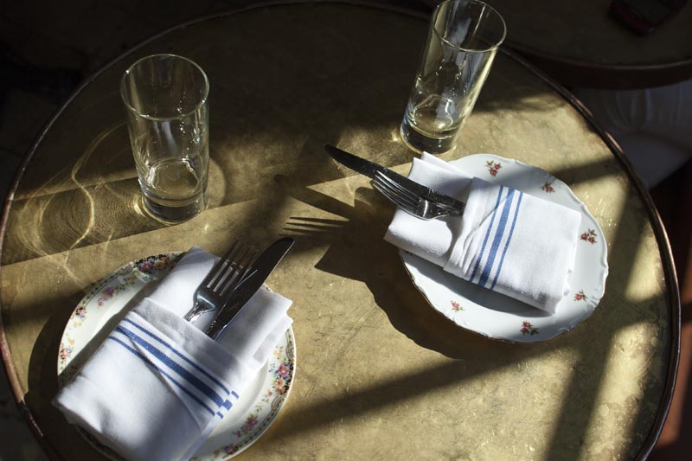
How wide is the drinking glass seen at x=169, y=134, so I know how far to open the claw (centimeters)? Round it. 6
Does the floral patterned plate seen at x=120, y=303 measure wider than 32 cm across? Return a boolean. False
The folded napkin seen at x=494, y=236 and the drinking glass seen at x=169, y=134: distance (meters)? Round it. 0.27
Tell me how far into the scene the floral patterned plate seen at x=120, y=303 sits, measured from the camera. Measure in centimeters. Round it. 76
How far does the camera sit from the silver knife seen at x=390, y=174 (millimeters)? 844
